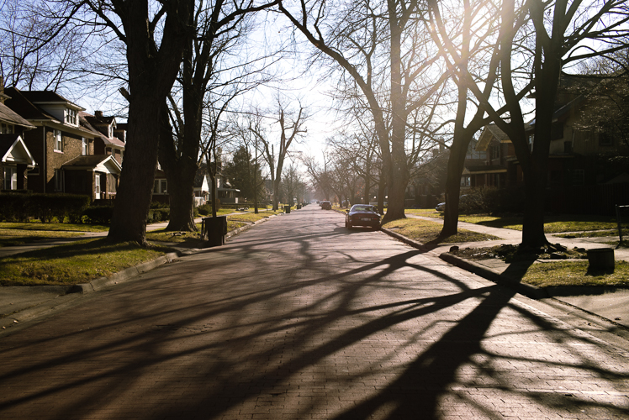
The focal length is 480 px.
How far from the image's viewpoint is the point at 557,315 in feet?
23.4

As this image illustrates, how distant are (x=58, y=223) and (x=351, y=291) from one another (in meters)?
21.8

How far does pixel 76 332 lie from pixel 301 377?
3.50 metres

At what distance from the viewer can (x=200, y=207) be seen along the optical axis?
4619cm

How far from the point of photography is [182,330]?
632cm

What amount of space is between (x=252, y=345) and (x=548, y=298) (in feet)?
17.6

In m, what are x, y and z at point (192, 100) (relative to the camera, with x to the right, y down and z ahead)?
(-5.36, -4.84, 21.34)

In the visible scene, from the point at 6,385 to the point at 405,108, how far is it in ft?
57.7

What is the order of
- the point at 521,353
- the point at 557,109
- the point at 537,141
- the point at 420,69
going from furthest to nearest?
the point at 557,109 > the point at 420,69 > the point at 537,141 > the point at 521,353

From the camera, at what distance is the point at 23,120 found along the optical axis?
3150 centimetres

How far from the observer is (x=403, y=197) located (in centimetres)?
3300

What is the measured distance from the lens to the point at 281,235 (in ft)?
77.3

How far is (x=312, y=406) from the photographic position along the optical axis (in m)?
3.93

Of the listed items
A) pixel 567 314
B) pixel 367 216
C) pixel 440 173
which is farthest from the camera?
pixel 440 173

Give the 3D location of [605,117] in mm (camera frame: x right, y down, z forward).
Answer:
(16526, -5285, 27516)

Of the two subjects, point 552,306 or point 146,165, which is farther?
point 146,165

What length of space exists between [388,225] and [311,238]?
334 inches

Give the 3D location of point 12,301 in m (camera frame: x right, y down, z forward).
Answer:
(-5.02, 1.52, 8.04)

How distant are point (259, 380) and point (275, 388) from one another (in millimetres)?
249

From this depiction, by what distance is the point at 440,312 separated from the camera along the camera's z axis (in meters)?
7.21

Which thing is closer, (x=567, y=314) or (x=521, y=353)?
(x=521, y=353)

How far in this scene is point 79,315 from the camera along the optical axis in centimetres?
738

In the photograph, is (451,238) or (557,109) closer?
(451,238)
